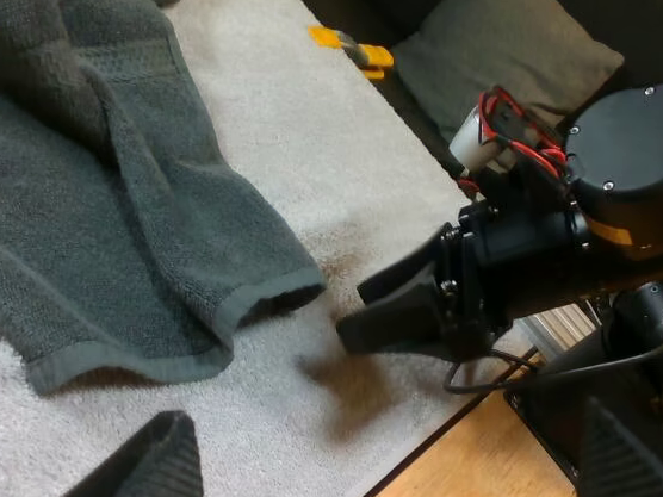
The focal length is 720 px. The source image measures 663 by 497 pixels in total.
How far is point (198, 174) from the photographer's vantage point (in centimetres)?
44.0

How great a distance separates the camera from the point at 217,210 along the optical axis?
436 millimetres

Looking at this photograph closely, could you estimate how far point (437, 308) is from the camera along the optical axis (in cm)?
34.7

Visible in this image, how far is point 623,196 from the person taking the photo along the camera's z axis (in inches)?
11.18

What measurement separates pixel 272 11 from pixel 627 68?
71.9cm

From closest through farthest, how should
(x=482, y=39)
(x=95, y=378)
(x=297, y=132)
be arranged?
(x=95, y=378) < (x=297, y=132) < (x=482, y=39)

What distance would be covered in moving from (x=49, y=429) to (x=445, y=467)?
209 mm

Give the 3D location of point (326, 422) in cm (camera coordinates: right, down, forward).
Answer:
(-0.3, 9.2, 38.3)

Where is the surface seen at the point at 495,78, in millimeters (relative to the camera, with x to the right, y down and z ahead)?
(278, -289, 1235)

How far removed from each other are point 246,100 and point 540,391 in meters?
0.320

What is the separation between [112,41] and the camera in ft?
1.511

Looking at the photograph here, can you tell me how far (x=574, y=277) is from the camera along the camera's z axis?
1.115 ft

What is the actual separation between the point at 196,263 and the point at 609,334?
25.0 centimetres

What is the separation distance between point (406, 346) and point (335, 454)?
6.7 cm

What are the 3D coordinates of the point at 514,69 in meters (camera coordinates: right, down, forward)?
(0.306, -0.299, 1.219)

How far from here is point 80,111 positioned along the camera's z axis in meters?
0.422

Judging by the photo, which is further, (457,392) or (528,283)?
(457,392)

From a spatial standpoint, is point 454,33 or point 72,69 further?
point 454,33

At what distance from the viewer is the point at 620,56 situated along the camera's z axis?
1.179 meters

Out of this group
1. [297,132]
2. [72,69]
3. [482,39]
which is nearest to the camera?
[72,69]

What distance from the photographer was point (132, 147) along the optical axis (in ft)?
1.413

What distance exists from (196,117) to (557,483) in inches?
12.68
